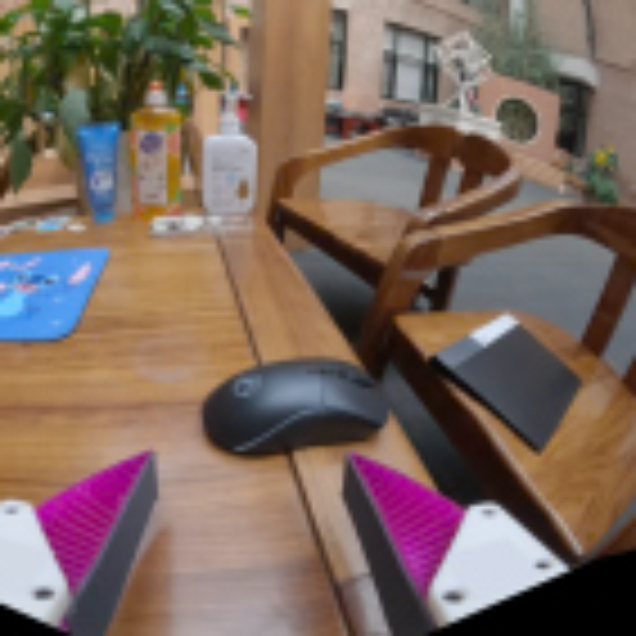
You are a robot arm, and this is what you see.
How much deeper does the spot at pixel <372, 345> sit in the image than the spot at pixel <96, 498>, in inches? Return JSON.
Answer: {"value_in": 26.4}
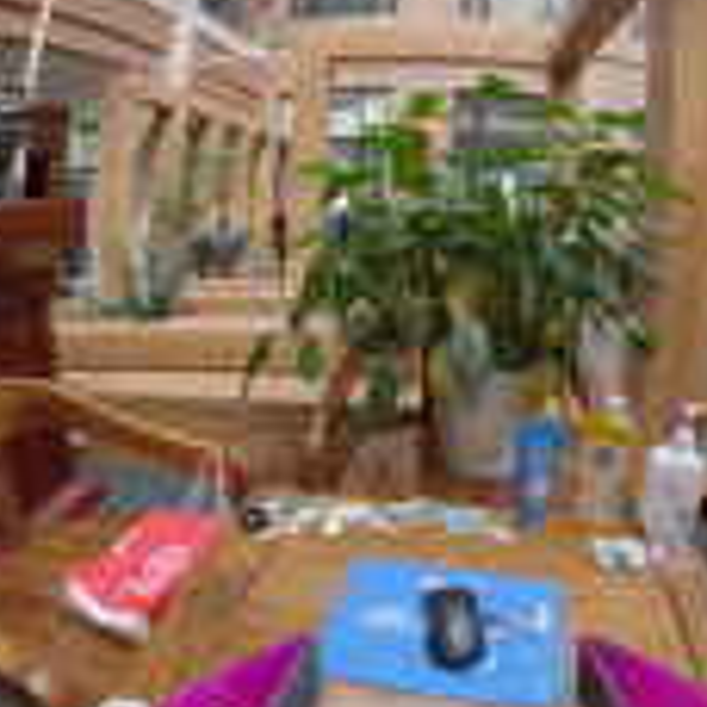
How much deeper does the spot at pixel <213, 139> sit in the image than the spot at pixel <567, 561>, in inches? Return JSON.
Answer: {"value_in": 241.1}
